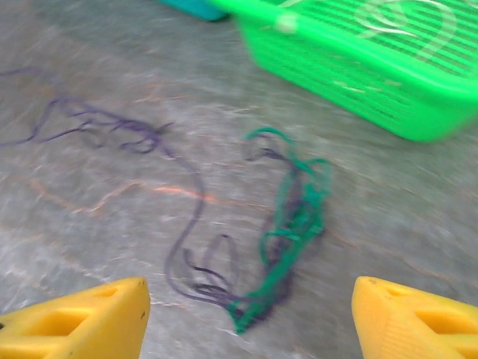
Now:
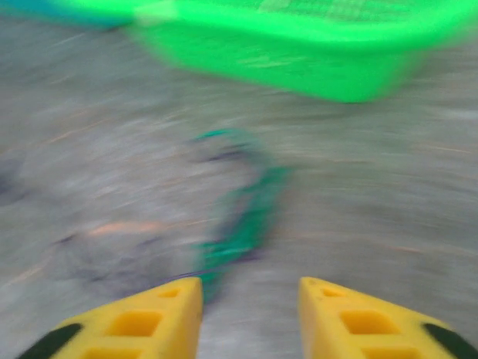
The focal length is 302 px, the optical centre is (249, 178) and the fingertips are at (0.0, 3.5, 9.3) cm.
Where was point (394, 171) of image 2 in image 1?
[436, 207]
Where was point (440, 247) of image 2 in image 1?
[471, 282]
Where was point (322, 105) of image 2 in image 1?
[382, 134]
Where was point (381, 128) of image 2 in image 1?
[430, 168]
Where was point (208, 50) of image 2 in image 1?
[298, 62]
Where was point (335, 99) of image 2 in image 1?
[398, 132]
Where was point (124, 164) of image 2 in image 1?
[192, 139]
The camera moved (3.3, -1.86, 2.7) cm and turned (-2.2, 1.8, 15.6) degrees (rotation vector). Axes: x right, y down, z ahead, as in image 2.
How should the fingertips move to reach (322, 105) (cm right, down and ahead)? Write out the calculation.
Match in image 1: (382, 134)
Lens distortion: small
With the camera's turn undone = (382, 134) rotated by (2.2, -1.8, -15.6) degrees = (354, 90)
Shift in x = 354 - 322 = 32 px
Pixels from centre = 354 - 249 = 105 px
Depth = (focal length * move right - pixels from centre * move ahead) / shift = (302 * 3.3 - 105 * 2.7) / 32 = (996.6 - 283.5) / 32 = 713.1 / 32 = 22.3 cm
Right of the camera = (x - centre x) * depth / focal length = (322 - 249) * 22.3 / 302 = 5.4 cm
Down from the camera = (y - centre y) * depth / focal length = (105 - 178) * 22.3 / 302 = -5.4 cm
From the fingertips = (right, down, depth) - fingertips = (5.4, -5.4, 22.3) - (0.0, 3.5, 9.3) = (5.4, -8.9, 13.0) cm
If I closed now, would that point be between the fingertips? no
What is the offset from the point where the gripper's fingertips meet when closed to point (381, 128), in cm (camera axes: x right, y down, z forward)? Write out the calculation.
Match in image 1: (430, 168)
Lens distortion: small
With the camera's turn undone = (430, 168) rotated by (2.2, -1.8, -15.6) degrees = (408, 110)
Shift in x = 408 - 381 = 27 px
Pixels from centre = 408 - 249 = 159 px
Depth = (focal length * move right - pixels from centre * move ahead) / shift = (302 * 3.3 - 159 * 2.7) / 27 = (996.6 - 429.3) / 27 = 567.3 / 27 = 21.0 cm
Right of the camera = (x - centre x) * depth / focal length = (381 - 249) * 21.0 / 302 = 9.2 cm
Down from the camera = (y - centre y) * depth / focal length = (128 - 178) * 21.0 / 302 = -3.5 cm
From the fingertips = (right, down, depth) - fingertips = (9.2, -3.5, 21.0) - (0.0, 3.5, 9.3) = (9.2, -7.0, 11.7) cm
If I closed now, would that point be between the fingertips? no
